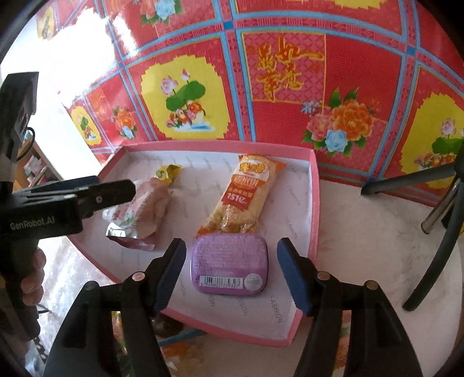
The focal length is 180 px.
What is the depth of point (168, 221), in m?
0.176
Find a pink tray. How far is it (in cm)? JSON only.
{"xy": [314, 203], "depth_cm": 12.8}
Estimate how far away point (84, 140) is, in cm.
31.9
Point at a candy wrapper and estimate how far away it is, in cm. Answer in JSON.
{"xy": [166, 173], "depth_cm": 19.7}
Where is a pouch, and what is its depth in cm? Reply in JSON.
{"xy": [142, 212], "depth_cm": 14.6}
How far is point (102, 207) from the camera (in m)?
0.102
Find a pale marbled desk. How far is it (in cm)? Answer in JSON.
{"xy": [362, 231], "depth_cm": 13.5}
